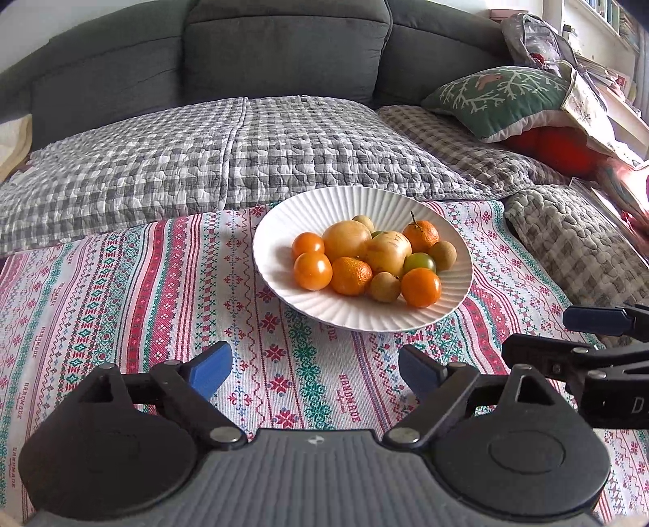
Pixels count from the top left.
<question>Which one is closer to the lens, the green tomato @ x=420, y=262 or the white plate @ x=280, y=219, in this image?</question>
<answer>green tomato</answer>
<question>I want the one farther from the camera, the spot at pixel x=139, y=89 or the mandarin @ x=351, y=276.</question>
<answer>spot at pixel x=139, y=89</answer>
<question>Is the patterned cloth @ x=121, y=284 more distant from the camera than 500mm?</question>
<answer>Nope.</answer>
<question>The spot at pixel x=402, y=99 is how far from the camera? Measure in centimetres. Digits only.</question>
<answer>76.5</answer>
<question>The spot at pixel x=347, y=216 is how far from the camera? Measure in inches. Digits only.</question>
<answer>13.7</answer>
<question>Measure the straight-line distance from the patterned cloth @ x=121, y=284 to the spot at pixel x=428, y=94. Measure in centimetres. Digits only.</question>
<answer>91.8</answer>
